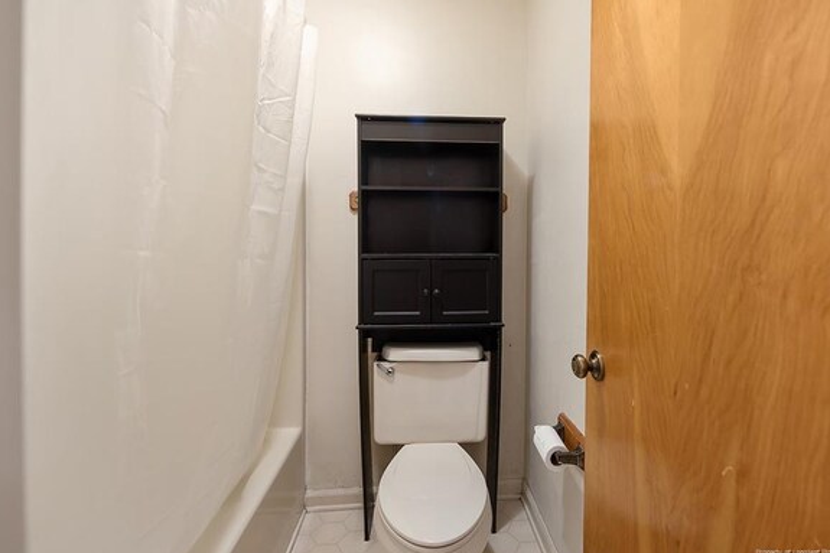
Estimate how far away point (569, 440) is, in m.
1.047
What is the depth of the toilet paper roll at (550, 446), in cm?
100.6
